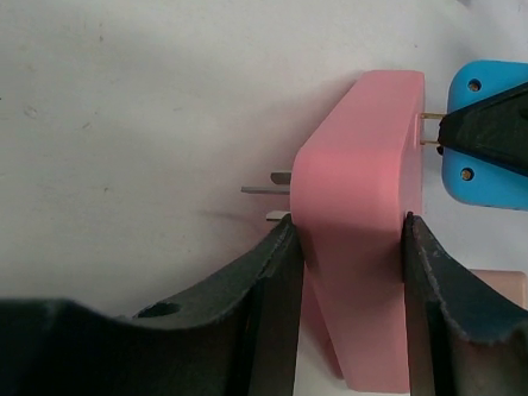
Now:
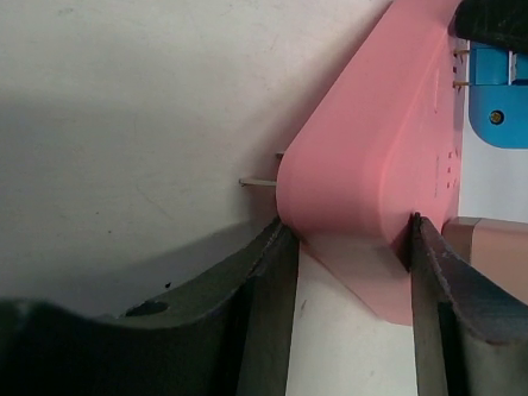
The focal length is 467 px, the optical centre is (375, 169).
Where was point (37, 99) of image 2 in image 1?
[156, 161]
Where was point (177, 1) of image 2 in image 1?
[242, 106]
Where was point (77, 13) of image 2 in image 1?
[183, 112]
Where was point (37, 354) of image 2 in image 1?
on the gripper
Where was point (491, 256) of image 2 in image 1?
hidden
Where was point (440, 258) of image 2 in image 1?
on the gripper
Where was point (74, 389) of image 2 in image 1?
on the gripper
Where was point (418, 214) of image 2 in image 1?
on the gripper
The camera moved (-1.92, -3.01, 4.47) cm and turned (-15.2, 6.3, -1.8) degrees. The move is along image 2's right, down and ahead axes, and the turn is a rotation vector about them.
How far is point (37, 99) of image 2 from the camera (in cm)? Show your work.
Same point in image 1: (156, 161)
Lens distortion: small
Without the rotation = (156, 161) rotated by (15.2, -6.3, 1.8) degrees = (80, 20)
Disparity in y = 20 - 99 = -79 px
Pixels from centre = 20 - 169 = -149 px
Depth = (focal length * move down - pixels from centre * move ahead) / disparity = (467 * (-3.01) - (-149) * 4.47) / (-79) = (-1405.67 - (-666.03)) / (-79) = -739.64 / (-79) = 9.4 cm
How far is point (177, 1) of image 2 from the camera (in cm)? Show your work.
Same point in image 1: (242, 106)
Lens distortion: small
Without the rotation = (242, 106) rotated by (15.2, -6.3, 1.8) degrees = (175, -39)
Disparity in y = -39 - 1 = -40 px
Pixels from centre = -39 - 169 = -208 px
Depth = (focal length * move down - pixels from centre * move ahead) / disparity = (467 * (-3.01) - (-208) * 4.47) / (-40) = (-1405.67 - (-929.76)) / (-40) = -475.91 / (-40) = 11.9 cm
